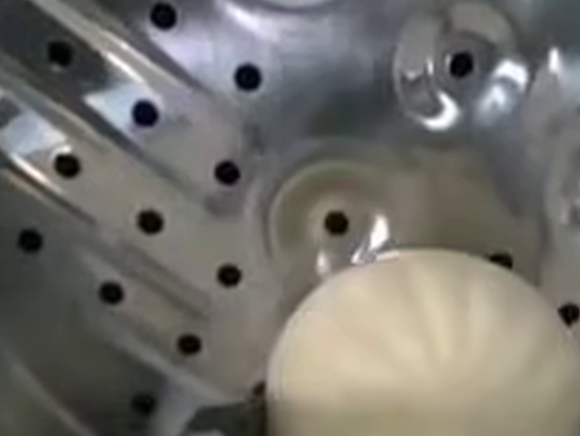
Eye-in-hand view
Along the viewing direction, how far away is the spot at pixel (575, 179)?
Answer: 23.1 cm.
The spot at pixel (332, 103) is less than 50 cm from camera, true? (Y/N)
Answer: Y.
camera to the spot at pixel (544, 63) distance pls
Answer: 22.1 cm.
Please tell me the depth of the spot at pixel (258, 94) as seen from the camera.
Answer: 23.0 cm.
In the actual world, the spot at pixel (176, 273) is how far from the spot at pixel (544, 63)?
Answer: 10.9 cm.
